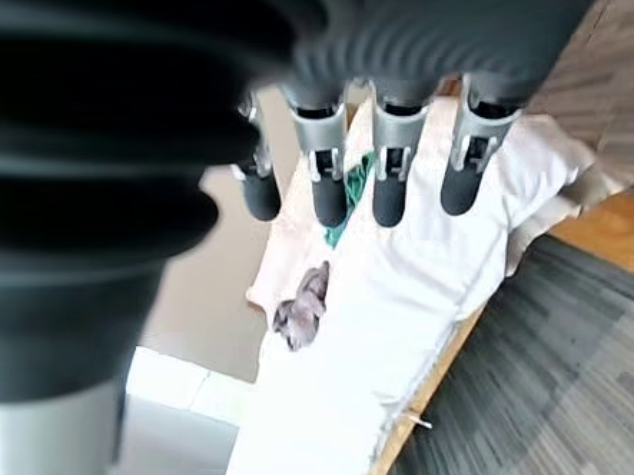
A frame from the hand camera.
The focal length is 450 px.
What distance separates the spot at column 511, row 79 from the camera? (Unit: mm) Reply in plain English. Looks like 96 millimeters.
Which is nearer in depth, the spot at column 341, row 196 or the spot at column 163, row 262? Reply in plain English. That's the spot at column 163, row 262.
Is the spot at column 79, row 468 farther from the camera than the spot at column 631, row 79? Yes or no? no
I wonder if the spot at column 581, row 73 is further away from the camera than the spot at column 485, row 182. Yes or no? yes
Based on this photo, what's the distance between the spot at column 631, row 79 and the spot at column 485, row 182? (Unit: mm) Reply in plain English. ~676 millimeters
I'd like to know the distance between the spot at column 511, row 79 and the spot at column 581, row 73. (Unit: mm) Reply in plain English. 1474 millimeters
